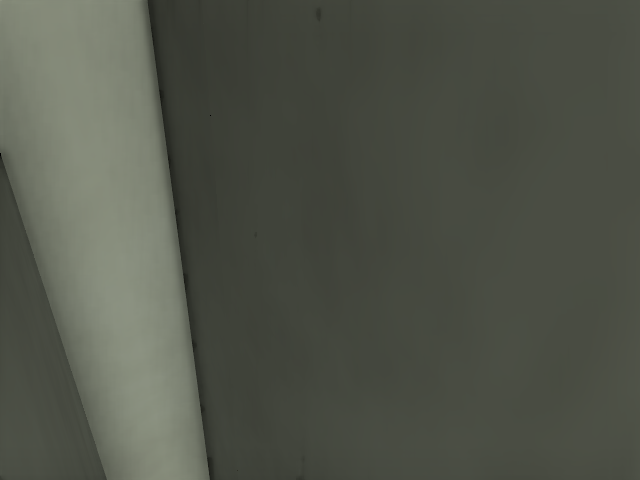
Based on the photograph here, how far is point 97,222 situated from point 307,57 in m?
0.269

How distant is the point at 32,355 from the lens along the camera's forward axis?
0.542ft

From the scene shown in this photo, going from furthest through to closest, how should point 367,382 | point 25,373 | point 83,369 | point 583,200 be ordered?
1. point 83,369
2. point 367,382
3. point 25,373
4. point 583,200

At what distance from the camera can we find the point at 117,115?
0.360m

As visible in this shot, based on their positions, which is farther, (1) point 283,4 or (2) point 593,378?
(1) point 283,4

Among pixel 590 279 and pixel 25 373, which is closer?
pixel 590 279

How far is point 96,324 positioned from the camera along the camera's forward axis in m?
0.441

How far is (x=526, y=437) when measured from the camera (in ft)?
0.434

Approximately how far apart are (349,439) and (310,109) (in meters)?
0.135

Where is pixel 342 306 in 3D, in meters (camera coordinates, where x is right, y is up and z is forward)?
(0.008, -0.024, 0.204)

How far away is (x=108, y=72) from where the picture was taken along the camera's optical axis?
343mm

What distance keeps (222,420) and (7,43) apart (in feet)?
1.054

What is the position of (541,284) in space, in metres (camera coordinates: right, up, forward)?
(0.046, -0.009, 0.116)

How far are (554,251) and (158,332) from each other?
0.419 m

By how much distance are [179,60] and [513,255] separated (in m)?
0.243

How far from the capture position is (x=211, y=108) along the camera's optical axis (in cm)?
27.8

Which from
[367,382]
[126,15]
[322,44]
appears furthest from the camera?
[126,15]

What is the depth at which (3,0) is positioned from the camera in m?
0.297

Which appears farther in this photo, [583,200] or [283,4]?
[283,4]

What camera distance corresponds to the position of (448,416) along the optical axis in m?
0.160

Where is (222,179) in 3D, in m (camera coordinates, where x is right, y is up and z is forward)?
(-0.051, 0.032, 0.293)

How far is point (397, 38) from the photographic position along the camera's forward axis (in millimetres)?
136

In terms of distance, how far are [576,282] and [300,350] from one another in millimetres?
165
